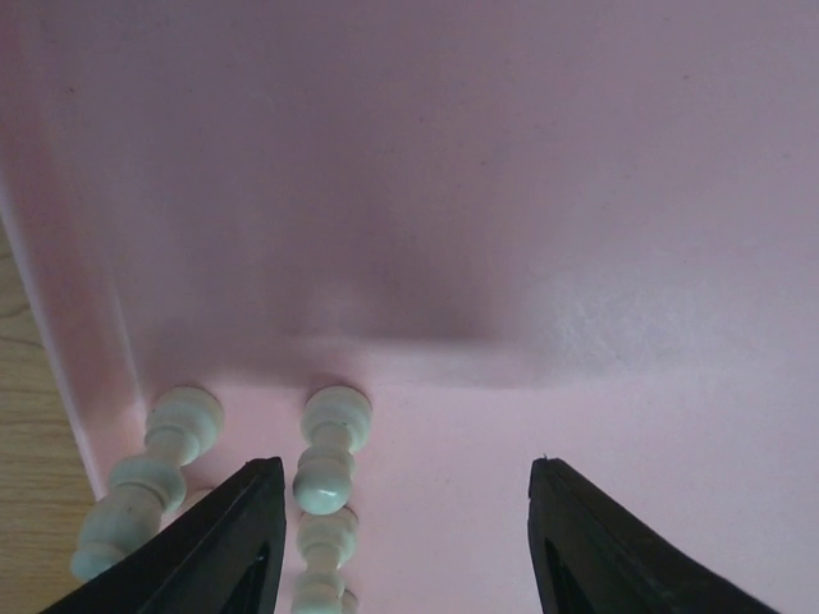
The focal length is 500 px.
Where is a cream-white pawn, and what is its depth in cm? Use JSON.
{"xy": [183, 425], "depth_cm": 11.0}
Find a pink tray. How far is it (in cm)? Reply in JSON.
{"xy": [521, 218], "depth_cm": 9.9}
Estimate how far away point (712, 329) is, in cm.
10.8
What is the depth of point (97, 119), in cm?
9.2
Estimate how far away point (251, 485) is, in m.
0.079
